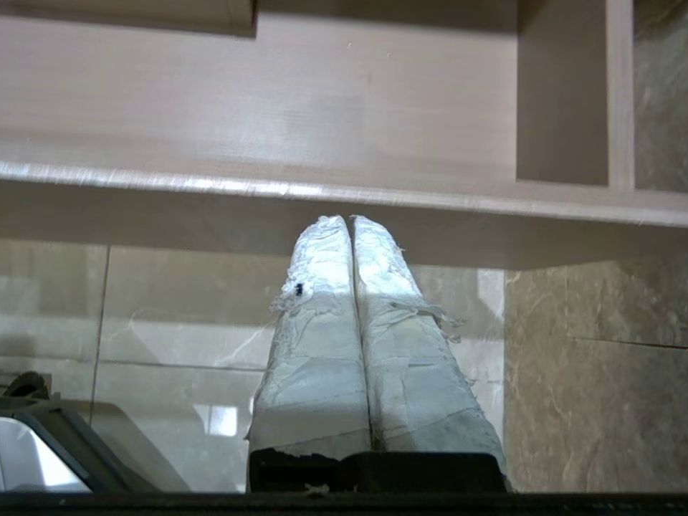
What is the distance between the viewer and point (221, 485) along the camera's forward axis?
590 millimetres

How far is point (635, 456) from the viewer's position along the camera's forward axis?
1.452 feet

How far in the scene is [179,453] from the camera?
1.899 ft

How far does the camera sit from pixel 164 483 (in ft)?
1.90

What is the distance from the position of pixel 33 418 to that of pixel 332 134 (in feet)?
1.15

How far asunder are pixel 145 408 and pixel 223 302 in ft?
0.55

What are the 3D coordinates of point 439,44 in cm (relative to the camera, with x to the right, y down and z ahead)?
(8.4, -19.3, 42.9)

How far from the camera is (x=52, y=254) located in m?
0.58

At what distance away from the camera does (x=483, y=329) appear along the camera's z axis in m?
0.65

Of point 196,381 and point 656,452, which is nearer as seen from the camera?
point 656,452

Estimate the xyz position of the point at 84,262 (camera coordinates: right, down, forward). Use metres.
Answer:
(-0.339, 0.006, 0.584)

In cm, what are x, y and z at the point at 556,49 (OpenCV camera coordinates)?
(16.7, -16.6, 38.6)

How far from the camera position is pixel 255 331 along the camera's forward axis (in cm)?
60.6

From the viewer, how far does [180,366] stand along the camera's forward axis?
58.6 centimetres

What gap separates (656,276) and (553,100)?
18.1 cm

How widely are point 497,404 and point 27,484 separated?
0.54m

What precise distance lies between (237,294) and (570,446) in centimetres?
42.2

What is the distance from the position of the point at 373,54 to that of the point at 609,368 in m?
0.38

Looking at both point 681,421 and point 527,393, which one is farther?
point 527,393

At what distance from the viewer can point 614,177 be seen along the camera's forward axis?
32.9cm

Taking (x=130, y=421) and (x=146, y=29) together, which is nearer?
(x=146, y=29)
